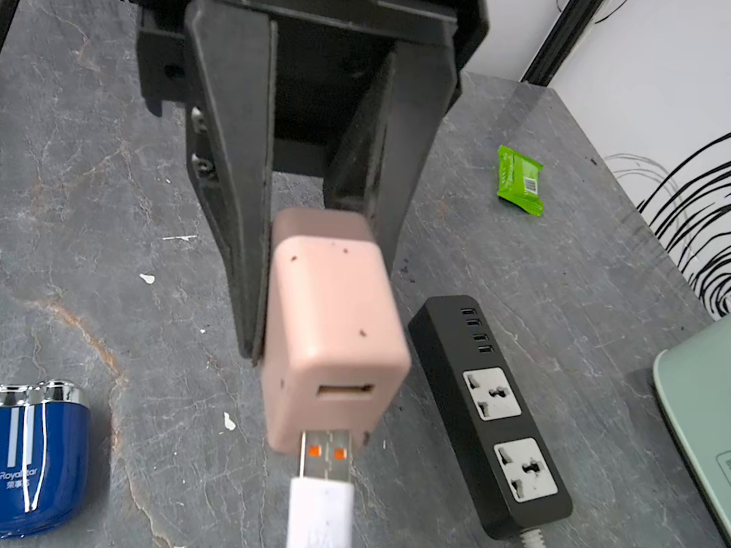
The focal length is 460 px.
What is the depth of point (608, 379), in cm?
39.5
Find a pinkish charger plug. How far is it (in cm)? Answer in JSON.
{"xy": [334, 337], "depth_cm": 9.0}
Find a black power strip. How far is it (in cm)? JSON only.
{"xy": [516, 487], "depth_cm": 28.8}
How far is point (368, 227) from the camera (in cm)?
11.6
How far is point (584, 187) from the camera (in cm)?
55.6
